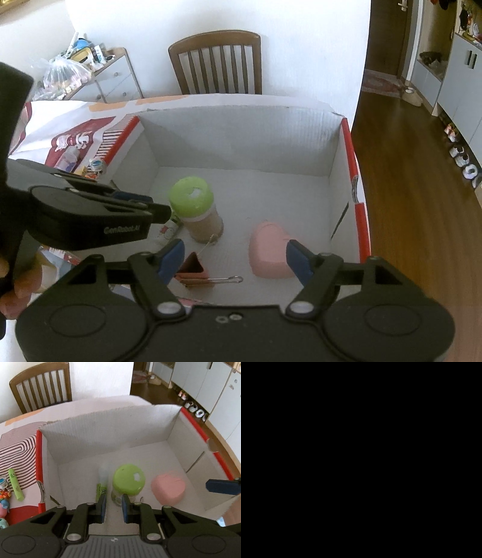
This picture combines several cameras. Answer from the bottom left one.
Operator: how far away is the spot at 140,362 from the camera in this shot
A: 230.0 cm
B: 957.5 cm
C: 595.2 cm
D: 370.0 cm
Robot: A
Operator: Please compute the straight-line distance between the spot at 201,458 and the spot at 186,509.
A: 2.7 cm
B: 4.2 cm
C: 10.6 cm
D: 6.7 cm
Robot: C
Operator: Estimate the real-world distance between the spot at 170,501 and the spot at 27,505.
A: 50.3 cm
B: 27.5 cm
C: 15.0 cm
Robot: B
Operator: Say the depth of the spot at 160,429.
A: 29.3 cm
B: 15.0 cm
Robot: A
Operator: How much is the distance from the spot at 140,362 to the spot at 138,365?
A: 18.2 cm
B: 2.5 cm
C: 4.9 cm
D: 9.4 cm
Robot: D
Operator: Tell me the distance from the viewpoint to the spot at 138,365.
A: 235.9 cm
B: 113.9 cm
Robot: A
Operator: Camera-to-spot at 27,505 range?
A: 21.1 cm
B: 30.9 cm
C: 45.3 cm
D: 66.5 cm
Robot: A
